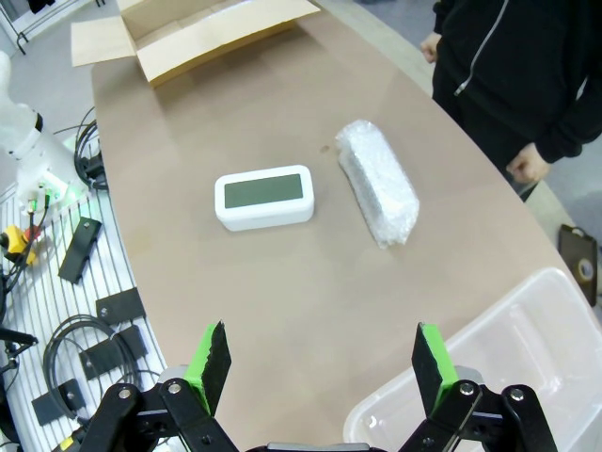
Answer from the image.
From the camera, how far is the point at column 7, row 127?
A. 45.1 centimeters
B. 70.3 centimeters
A.
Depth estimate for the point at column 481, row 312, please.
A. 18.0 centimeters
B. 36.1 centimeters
B.
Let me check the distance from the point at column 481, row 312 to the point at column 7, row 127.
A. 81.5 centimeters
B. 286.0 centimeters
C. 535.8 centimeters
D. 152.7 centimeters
A.
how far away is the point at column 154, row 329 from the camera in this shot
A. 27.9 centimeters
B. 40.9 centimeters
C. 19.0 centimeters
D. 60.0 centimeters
B.
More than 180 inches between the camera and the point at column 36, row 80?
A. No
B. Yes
A.
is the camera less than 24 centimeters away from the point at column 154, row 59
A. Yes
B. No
B.
